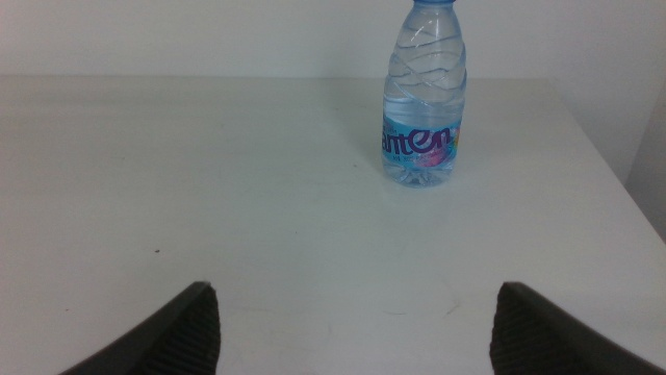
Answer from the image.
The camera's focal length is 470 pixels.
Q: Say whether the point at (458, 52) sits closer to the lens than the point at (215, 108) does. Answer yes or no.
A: Yes.
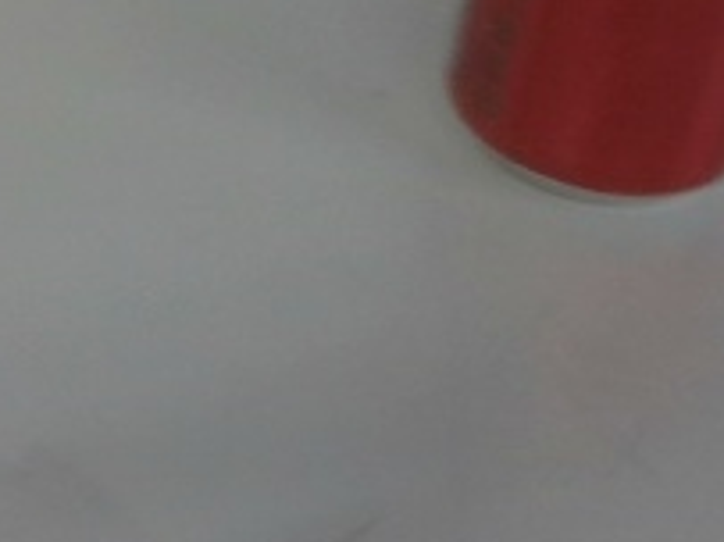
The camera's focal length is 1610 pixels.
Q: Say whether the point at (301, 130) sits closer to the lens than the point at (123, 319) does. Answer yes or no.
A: No.
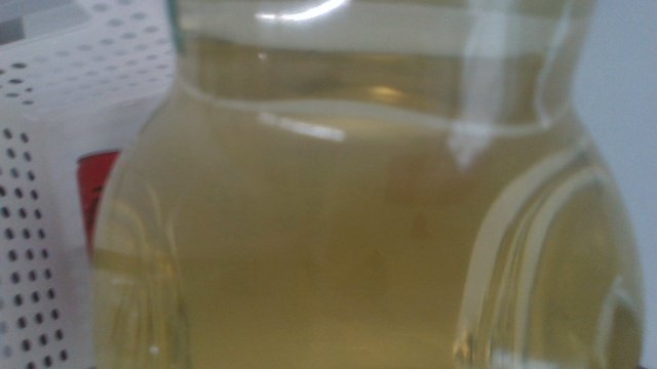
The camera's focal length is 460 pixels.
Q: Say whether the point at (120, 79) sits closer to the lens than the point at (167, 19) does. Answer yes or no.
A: No.
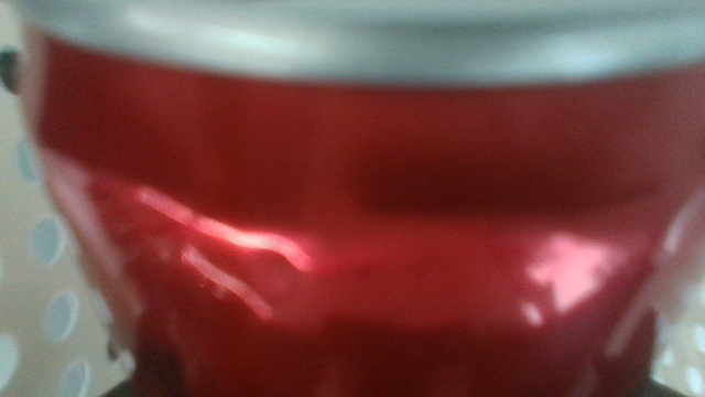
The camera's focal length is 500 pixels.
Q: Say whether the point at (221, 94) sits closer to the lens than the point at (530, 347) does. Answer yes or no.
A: No.
